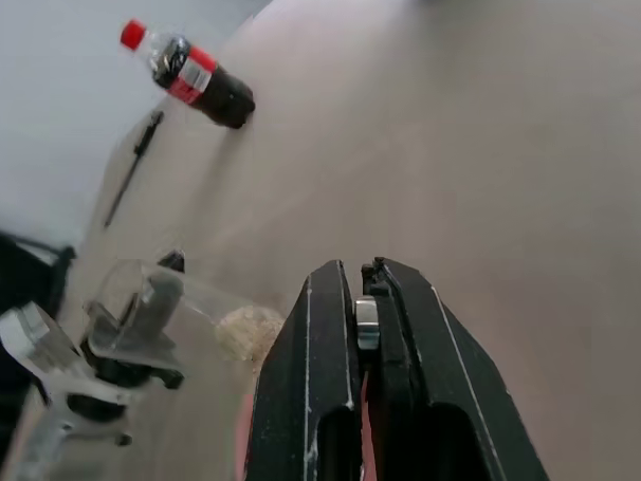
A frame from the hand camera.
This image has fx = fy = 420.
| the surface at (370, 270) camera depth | 0.094 m |
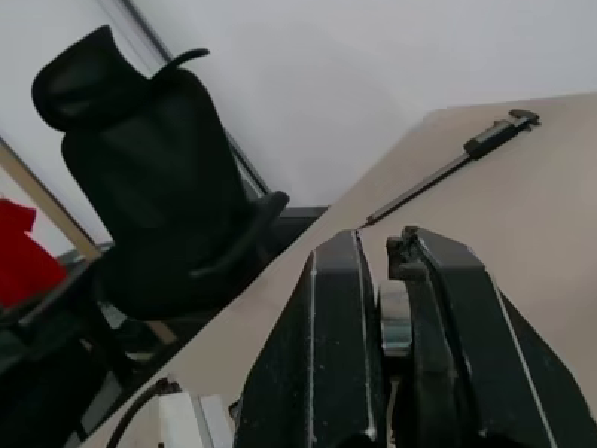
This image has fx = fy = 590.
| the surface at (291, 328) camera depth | 0.072 m |
